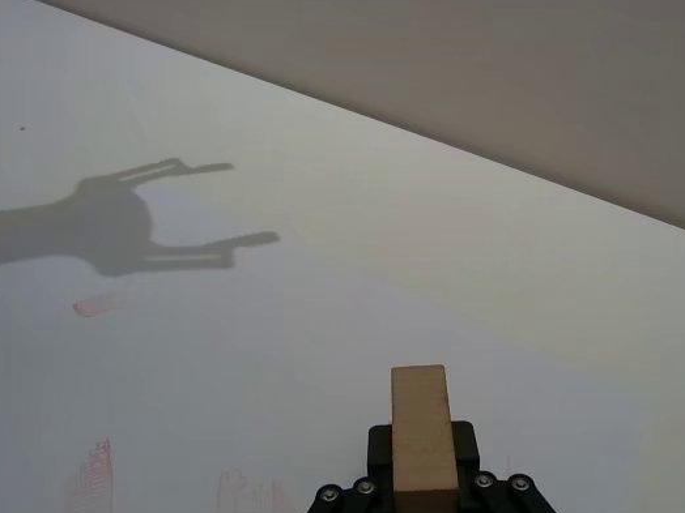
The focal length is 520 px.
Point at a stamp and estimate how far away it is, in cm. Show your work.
Location: (422, 400)
Edges: (392, 454), (456, 452)
Size in the image = √((456 − 392)² + (454 − 452)²) = 64 px
True size ≈ 1.9 cm
Distance from the camera = focal length × true size / size in the image = 520 × 1.9 / 64 = 15.4 cm
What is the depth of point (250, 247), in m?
0.269
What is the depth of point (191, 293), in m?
0.238
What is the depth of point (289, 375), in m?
0.209
